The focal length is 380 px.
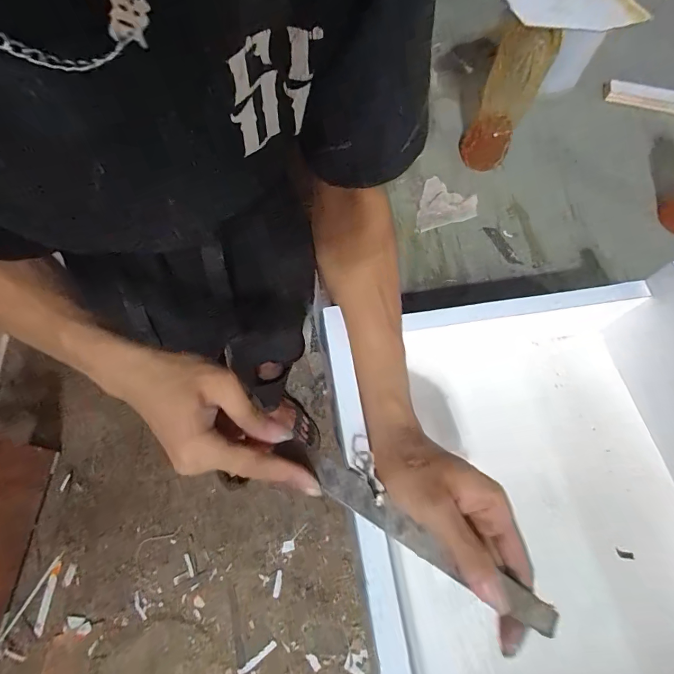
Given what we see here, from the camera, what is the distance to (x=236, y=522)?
1115mm

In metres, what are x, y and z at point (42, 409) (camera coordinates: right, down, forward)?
(-0.952, 0.231, 1.218)

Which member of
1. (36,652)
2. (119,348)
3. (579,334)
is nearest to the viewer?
(119,348)

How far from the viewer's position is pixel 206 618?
3.362 feet

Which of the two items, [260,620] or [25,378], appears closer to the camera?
[260,620]

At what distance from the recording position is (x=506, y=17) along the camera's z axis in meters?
0.42

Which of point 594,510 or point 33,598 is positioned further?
point 33,598

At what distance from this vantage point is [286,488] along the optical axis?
1.17 meters

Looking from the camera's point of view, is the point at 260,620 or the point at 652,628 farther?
the point at 260,620

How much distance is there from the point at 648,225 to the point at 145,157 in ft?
2.12

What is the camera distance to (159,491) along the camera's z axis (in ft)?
3.70

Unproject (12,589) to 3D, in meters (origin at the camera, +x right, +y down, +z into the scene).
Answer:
(-0.861, 0.668, 1.013)

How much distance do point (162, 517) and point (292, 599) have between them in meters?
0.43

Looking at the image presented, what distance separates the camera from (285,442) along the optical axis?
0.28 metres

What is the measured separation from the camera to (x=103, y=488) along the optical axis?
1.15 metres

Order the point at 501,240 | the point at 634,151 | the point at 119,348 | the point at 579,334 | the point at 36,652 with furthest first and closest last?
the point at 36,652, the point at 634,151, the point at 501,240, the point at 579,334, the point at 119,348

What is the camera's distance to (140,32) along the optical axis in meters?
0.16

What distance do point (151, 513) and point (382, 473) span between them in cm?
110.3

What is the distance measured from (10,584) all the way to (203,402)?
4.091 feet

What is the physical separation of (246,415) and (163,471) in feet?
3.47

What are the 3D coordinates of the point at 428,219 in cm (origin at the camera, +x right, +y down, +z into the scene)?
(12.6, -16.3, 52.9)

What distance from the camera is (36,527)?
1.09 metres

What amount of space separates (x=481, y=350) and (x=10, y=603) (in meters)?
1.34
